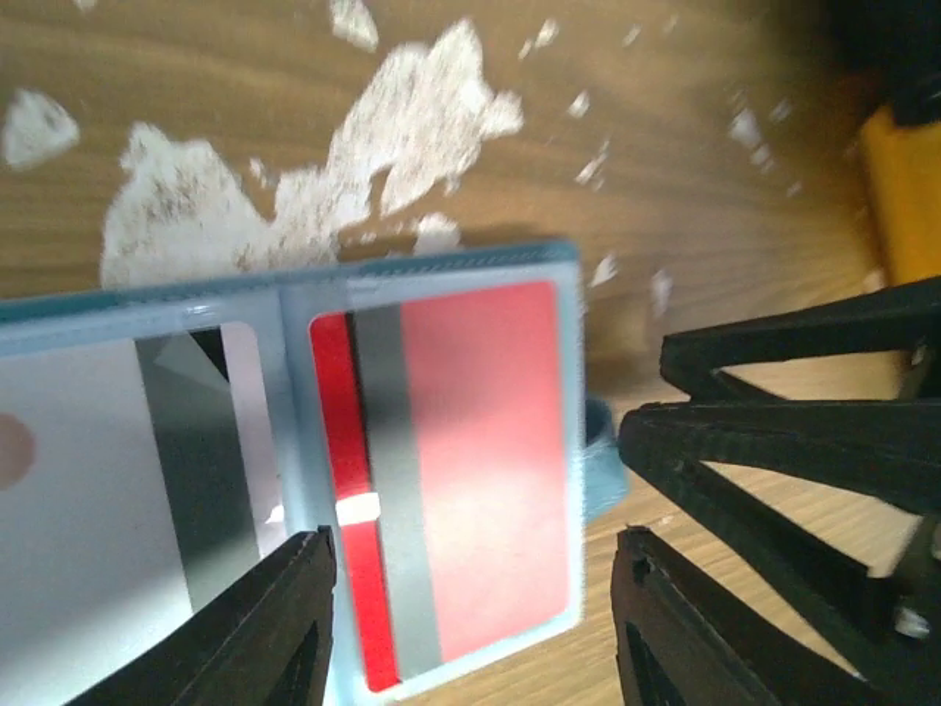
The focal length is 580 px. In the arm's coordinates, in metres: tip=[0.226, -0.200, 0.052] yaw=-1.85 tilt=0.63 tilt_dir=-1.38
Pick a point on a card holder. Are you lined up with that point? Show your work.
Card holder: at (390, 403)
Going straight down, the gripper lands at: (397, 506)
Gap right in the picture ≈ -0.001 m
Gap up in the picture ≈ 0.023 m
Picture right, in the arm's axes = (cos(yaw), sin(yaw)) = (cos(-1.85), sin(-1.85)) = (-0.276, -0.961)
Picture up, in the arm's axes = (-sin(yaw), cos(yaw)) = (0.961, -0.276)
Move = gap right × picture right + gap up × picture up = -0.001 × (-0.276, -0.961) + 0.023 × (0.961, -0.276) = (0.022, -0.005) m
New position = tip + move = (0.226, -0.200) + (0.022, -0.005) = (0.248, -0.205) m
Length of the move = √(0.022² + (-0.005)²) = 0.023 m
Lined up (within 0.02 m)? 0.023 ≥ 0.02, so no
